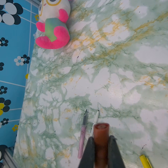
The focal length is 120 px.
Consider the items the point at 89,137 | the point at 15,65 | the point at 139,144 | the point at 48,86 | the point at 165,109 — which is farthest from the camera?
the point at 15,65

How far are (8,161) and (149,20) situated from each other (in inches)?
31.23

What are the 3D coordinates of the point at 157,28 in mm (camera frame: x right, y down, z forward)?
(156, -110, 223)

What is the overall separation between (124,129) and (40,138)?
0.345 meters

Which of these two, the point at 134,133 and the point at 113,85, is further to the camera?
the point at 113,85

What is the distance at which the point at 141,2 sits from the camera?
0.250m

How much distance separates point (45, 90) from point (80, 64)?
0.658 ft

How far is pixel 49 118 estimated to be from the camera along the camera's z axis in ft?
1.460

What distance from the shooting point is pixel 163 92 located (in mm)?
208

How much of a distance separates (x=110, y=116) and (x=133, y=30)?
0.660ft

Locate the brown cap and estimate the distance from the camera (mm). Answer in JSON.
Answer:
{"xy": [100, 146], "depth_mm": 85}

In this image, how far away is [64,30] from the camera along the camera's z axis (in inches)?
14.30

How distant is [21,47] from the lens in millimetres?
630

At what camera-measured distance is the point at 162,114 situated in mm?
207

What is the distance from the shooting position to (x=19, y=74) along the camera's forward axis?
2.123 feet

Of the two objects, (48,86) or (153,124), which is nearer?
(153,124)

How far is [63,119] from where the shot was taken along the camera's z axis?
15.66 inches

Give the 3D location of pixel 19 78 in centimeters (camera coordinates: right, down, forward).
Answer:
(-32.5, -3.1, 64.9)
